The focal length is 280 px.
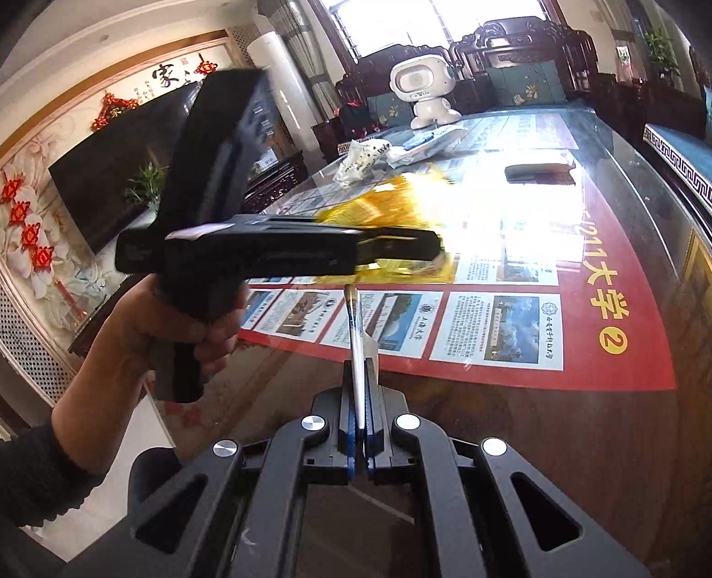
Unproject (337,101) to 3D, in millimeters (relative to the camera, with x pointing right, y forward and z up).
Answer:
(-167, 2177, 1739)

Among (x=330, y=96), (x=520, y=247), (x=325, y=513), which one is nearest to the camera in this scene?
(x=325, y=513)

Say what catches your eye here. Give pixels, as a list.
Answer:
- thin white flat scrap (355, 329)
- yellow wrapper (392, 206)
- desk (584, 425)

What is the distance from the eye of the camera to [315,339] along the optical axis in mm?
257

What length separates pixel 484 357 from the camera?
0.566 feet

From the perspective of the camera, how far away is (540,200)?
0.285m

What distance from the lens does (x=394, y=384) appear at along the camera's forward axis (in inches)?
7.38

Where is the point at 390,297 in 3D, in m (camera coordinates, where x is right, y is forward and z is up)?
(0.032, 0.261, -0.008)

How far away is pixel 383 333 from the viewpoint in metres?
0.230

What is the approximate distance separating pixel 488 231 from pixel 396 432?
0.266m

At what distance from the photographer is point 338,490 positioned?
0.139 metres

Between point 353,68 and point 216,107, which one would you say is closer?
point 216,107

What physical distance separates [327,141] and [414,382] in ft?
7.023

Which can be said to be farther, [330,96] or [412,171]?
[330,96]

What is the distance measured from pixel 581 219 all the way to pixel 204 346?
0.368 metres

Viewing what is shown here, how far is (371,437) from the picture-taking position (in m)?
0.077

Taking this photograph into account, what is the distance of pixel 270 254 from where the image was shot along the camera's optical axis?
0.103 metres

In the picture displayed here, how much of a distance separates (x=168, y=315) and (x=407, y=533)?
0.172 m
